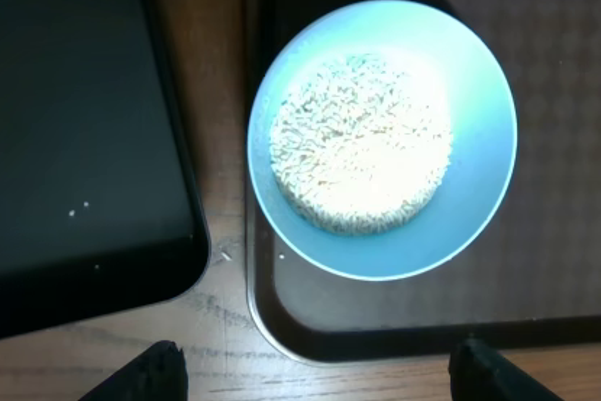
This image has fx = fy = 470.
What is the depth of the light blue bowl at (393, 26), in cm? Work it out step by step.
True size ≈ 12.2 cm
Opposite edges: (382, 0), (382, 280)
Size in pixels = 280 − 0 = 280 px
Distance = focal length × true size / size in pixels = 470 × 12.2 / 280 = 20.5 cm
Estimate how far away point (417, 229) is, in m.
0.241
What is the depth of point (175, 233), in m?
0.242
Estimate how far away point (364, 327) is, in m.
0.272
